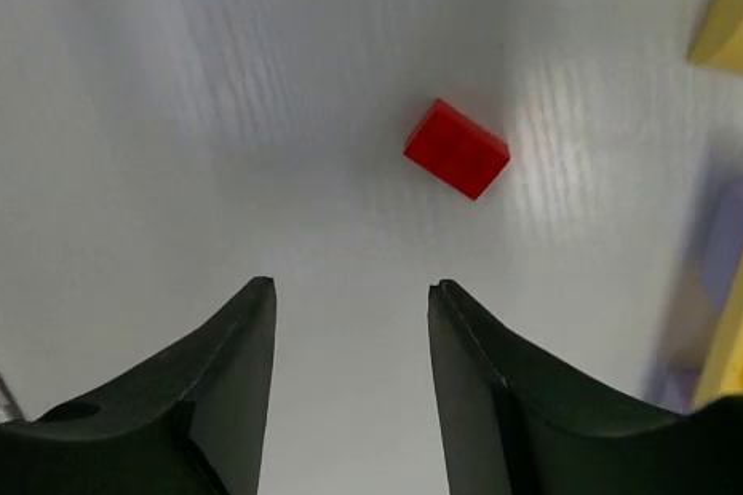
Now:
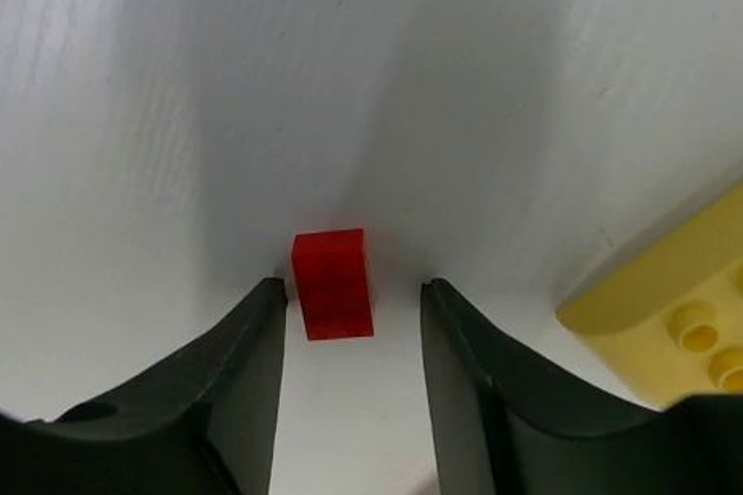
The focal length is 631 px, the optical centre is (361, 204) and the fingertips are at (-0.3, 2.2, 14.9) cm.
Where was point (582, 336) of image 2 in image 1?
[710, 66]
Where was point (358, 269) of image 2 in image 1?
[483, 143]
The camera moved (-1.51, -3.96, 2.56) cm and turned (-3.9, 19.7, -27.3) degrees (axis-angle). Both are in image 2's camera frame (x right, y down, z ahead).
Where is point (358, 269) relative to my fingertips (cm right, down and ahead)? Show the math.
Same point in image 1: (483, 143)
Lens distortion: small
Corrected for the turn = (483, 143) rotated by (3.9, -19.7, 27.3) degrees = (297, 113)
Disparity in y = 113 - 269 = -156 px
Pixels from centre = 113 - 204 = -91 px
Depth = (focal length * move down - pixels from centre * move ahead) / disparity = (631 * (-3.96) - (-91) * 2.56) / (-156) = (-2498.76 - (-232.96)) / (-156) = -2265.8 / (-156) = 14.5 cm
Right of the camera = (x - centre x) * depth / focal length = (358 - 361) * 14.5 / 631 = -0.1 cm
Down from the camera = (y - centre y) * depth / focal length = (269 - 204) * 14.5 / 631 = 1.5 cm
Offset = (right, down, depth) - fingertips = (-0.1, 1.5, 14.5) - (-0.3, 2.2, 14.9) = (0.2, -0.7, -0.4) cm
Between the fingers? yes
